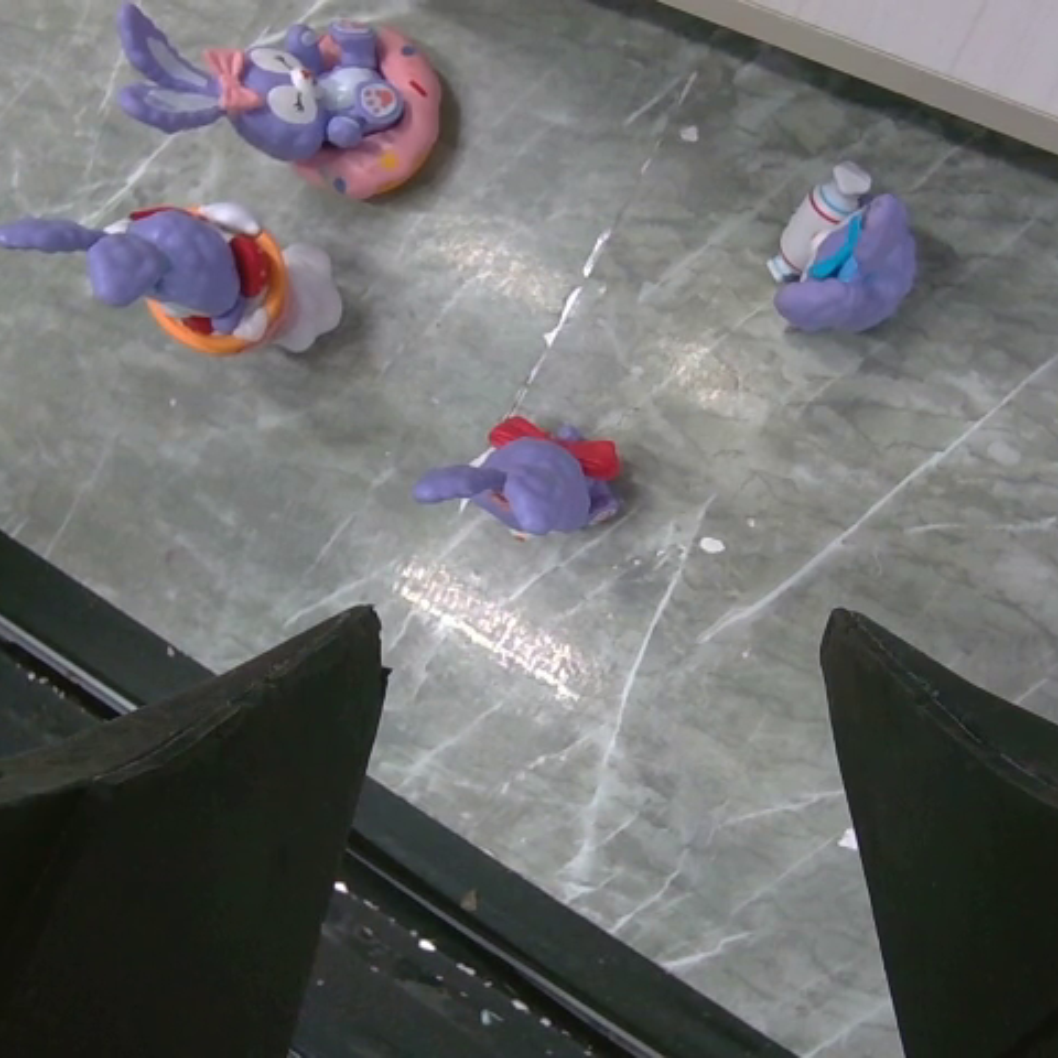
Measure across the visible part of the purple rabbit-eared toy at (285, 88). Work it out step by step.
True span ≈ 7.8 cm
Endpoints: (143, 76), (402, 99)
Apparent span = √((402 - 143)² + (99 - 76)²) = 260 px
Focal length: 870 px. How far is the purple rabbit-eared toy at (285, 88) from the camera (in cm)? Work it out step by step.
Distance from the camera = focal length · true span / apparent span = 870 · 7.8 / 260 = 26.1 cm
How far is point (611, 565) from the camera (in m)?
0.300
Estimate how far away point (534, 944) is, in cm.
31.3
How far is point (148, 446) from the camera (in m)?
0.335
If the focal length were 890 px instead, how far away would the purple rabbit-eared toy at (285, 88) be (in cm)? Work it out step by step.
Distance from the camera = focal length · true span / apparent span = 890 · 7.8 / 260 = 26.7 cm
